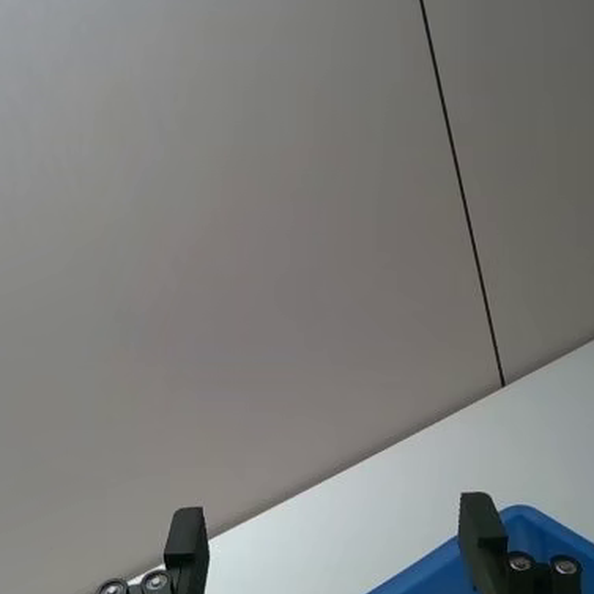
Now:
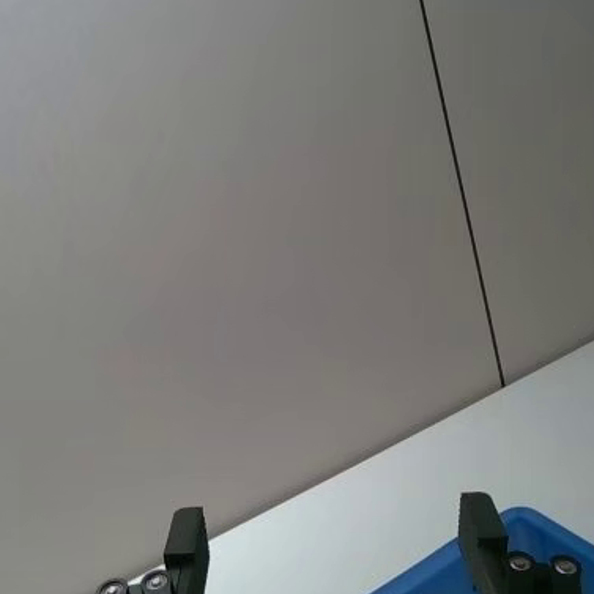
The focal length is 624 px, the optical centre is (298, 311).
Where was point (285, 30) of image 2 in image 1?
[285, 29]
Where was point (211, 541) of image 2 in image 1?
[211, 541]
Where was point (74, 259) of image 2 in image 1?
[74, 258]
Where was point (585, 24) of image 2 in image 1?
[585, 23]
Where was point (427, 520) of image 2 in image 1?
[428, 519]
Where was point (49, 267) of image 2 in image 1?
[48, 266]
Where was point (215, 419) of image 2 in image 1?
[214, 419]
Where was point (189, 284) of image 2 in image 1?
[189, 283]
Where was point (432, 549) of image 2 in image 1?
[431, 547]
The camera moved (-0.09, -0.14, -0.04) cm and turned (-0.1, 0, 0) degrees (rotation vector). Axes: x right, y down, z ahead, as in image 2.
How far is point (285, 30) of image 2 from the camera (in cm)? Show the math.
In image 1: (285, 29)
Lens distortion: small
With the camera's turn undone = (285, 29) rotated by (0.1, 0, 0) degrees = (285, 28)
Parallax in y = 28 - 30 = -2 px, too small to triangulate
Depth: about 52.8 cm
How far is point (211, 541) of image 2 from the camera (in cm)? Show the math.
In image 1: (211, 541)
Lens distortion: small
With the camera's turn undone = (211, 541) rotated by (0.1, 0, 0) degrees = (211, 540)
Parallax in y = 540 - 541 = -1 px, too small to triangulate
Depth: about 56.8 cm
